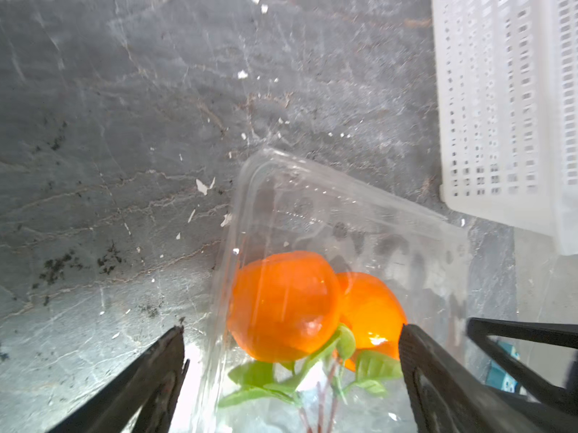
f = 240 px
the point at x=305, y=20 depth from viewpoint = 0.184 m
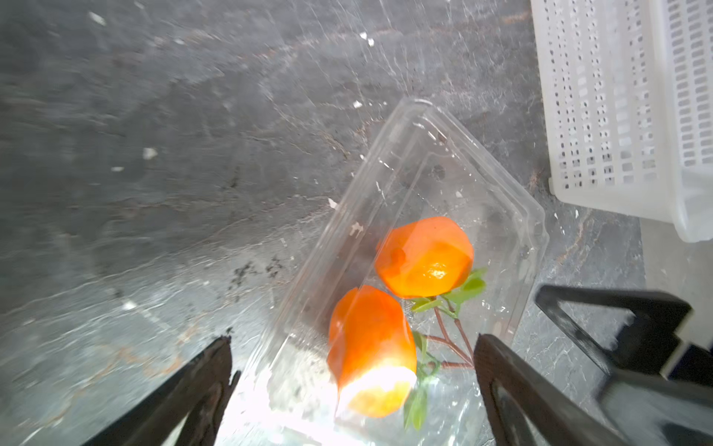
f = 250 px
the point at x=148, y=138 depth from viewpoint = 0.139 m
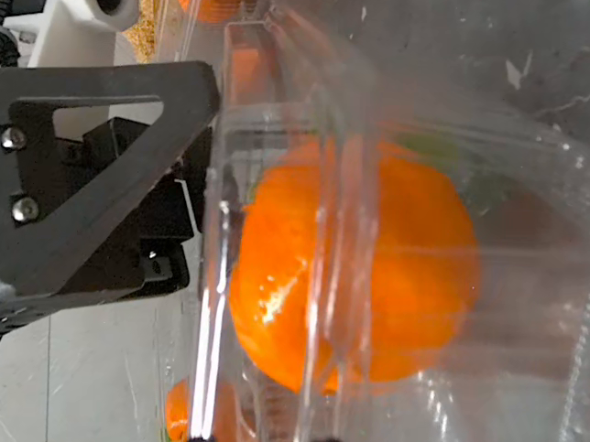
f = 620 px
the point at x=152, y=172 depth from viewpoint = 0.169 m
